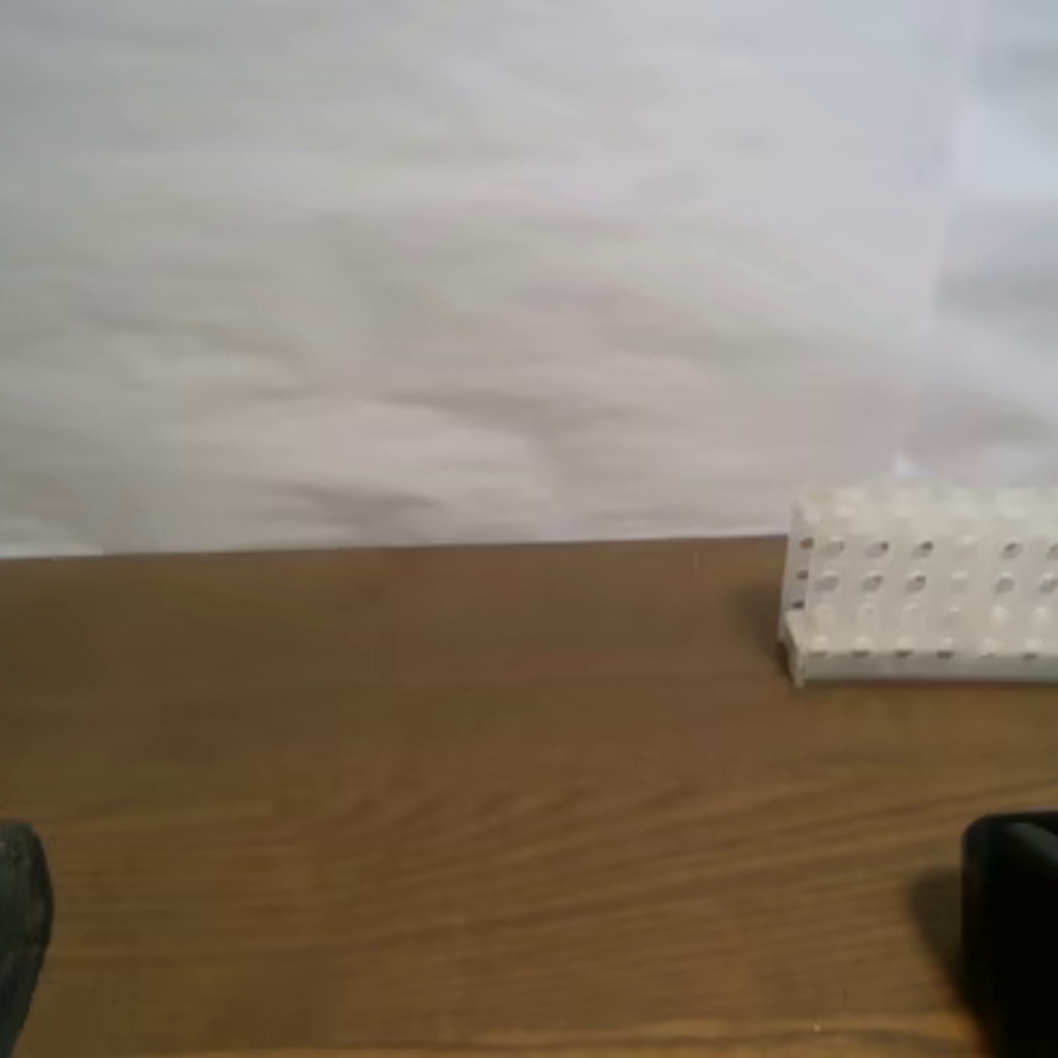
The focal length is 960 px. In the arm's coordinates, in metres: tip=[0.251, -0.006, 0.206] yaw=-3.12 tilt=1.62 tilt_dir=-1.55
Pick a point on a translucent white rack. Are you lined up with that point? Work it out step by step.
Translucent white rack: at (953, 583)
Spot straight below the gripper: below the picture
Offset right in the picture ≈ 0.200 m
Offset up in the picture ≈ 0.369 m
Picture right, in the arm's axes = (cos(yaw), sin(yaw)) = (cos(-3.12), sin(-3.12)) = (-1.000, -0.022)
Picture up, in the arm's axes = (-sin(yaw), cos(yaw)) = (0.022, -1.000)
Move = offset right × picture right + offset up × picture up = 0.200 × (-1.000, -0.022) + 0.369 × (0.022, -1.000) = (-0.192, -0.373) m
New position = tip + move = (0.251, -0.006) + (-0.192, -0.373) = (0.059, -0.379) m
Length of the move = √((-0.192)² + (-0.373)²) = 0.420 m
Lined up (within 0.02 m)? 0.420 ≥ 0.02, so no
